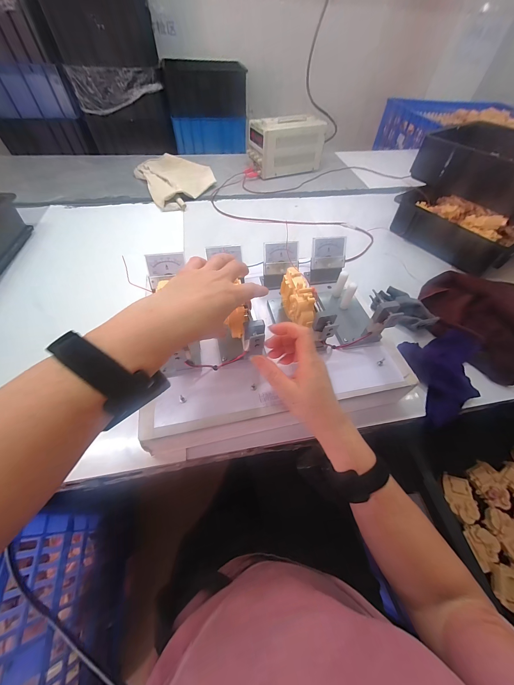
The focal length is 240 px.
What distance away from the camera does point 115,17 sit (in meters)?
1.240

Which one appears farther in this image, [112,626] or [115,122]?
[115,122]

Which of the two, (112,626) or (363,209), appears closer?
(112,626)

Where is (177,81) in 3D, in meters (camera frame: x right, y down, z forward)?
(-0.479, -1.582, 1.484)

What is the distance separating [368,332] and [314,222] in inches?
20.46

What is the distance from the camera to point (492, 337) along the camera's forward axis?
0.469 meters

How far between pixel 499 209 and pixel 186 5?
7.068ft

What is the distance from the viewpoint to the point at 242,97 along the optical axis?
5.310 ft

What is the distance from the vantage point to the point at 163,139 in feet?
5.295

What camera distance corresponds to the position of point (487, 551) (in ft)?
1.729

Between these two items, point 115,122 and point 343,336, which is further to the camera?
point 115,122

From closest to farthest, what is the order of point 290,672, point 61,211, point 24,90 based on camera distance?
point 290,672 → point 61,211 → point 24,90

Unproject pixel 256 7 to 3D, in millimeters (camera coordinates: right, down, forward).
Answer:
(-1, -2219, 1620)

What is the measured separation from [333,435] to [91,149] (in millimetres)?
2171

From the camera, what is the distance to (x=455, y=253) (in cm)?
62.6

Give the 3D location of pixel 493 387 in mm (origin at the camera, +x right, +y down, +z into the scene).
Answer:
(440, 83, 455)

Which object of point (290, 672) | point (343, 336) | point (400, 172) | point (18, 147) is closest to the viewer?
point (290, 672)

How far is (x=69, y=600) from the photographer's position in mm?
413

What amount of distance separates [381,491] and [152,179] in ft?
3.424

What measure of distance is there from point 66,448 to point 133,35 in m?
2.114

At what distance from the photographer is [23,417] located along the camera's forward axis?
14.1cm

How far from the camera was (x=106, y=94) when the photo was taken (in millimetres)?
1413

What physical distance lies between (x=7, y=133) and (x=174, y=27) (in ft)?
3.938
